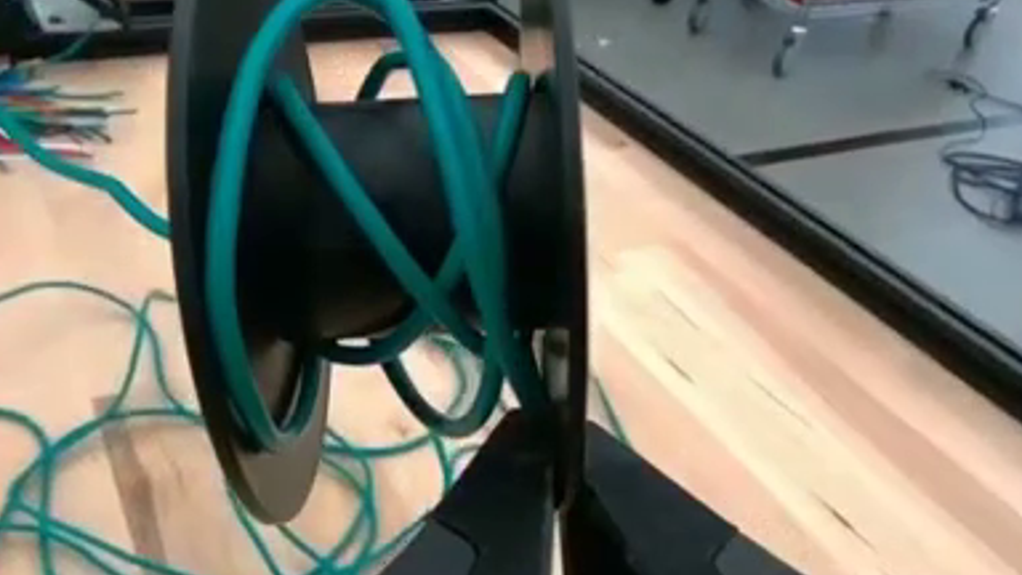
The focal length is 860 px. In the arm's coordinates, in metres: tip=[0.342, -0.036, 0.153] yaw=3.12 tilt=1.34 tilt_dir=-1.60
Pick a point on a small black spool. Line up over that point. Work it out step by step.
Small black spool: pixel (320, 288)
Spot straight below the gripper: (558, 448)
Error right in the image: about -0.032 m
Error up in the image: about 0.017 m
Image right, in the arm's axes = (cos(yaw), sin(yaw)) = (cos(3.12), sin(3.12)) = (-1.000, 0.022)
Image up, in the arm's axes = (-sin(yaw), cos(yaw)) = (-0.022, -1.000)
Move = error right * image right + error up * image up = -0.032 * (-1.000, 0.022) + 0.017 * (-0.022, -1.000) = (0.032, -0.018) m
New position = tip + move = (0.342, -0.036) + (0.032, -0.018) = (0.374, -0.054) m
Distance to move = sqrt(0.032^2 + (-0.018)^2) = 0.037 m
Lined up to begin with (within 0.02 m)? 0.037 >= 0.02, so no
